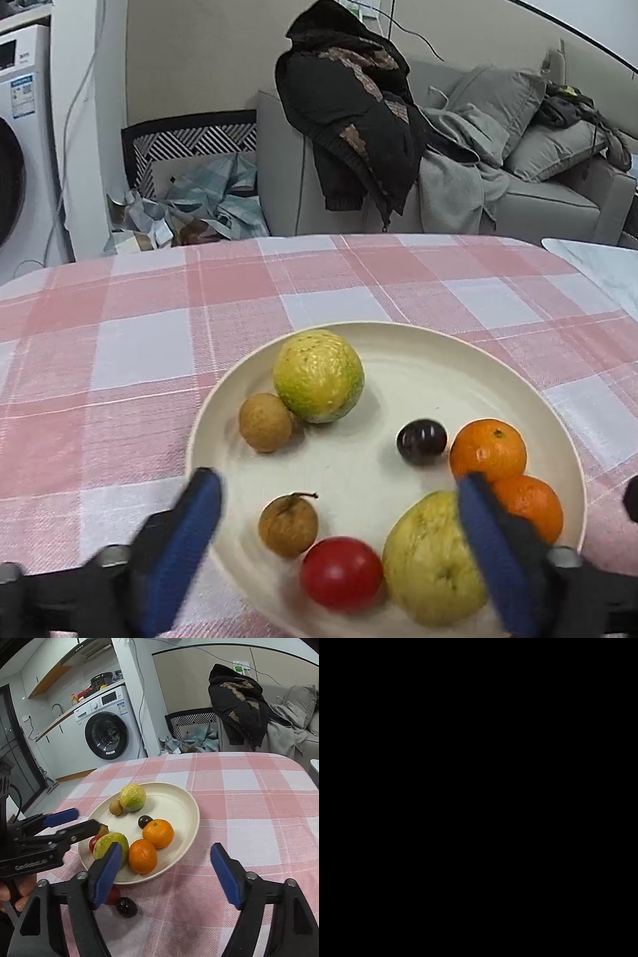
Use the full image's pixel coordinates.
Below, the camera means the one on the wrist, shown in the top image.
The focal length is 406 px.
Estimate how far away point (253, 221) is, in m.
1.298
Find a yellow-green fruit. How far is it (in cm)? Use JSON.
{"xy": [432, 558], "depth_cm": 13.0}
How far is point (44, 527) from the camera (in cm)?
15.7
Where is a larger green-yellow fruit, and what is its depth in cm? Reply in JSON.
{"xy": [318, 377], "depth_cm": 20.1}
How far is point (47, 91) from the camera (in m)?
0.687
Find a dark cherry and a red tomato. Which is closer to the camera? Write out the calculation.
Dark cherry: at (421, 441), depth ≈ 20.2 cm
Red tomato: at (341, 574), depth ≈ 13.9 cm
Depths: 13.9 < 20.2
Closer: red tomato
